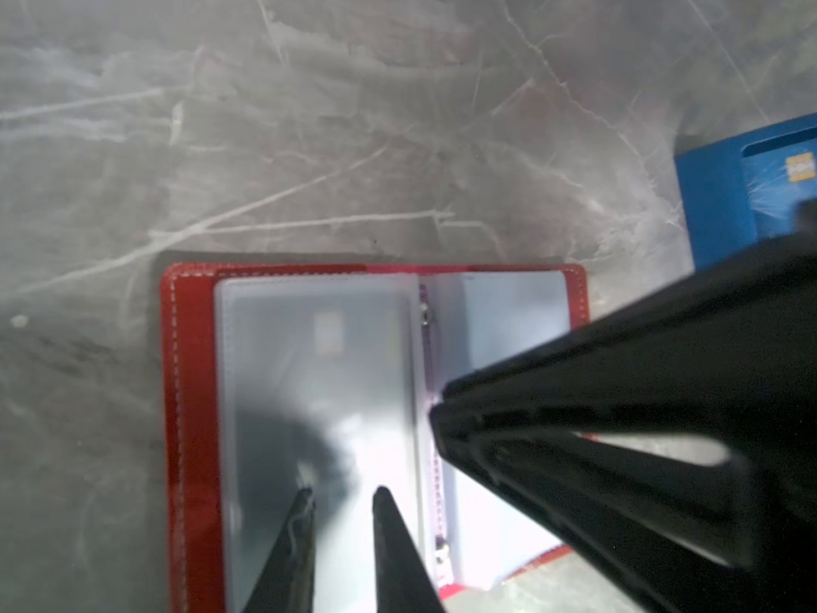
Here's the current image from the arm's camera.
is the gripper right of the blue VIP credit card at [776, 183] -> No.
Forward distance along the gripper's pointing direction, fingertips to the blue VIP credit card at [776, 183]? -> 0.115 m.
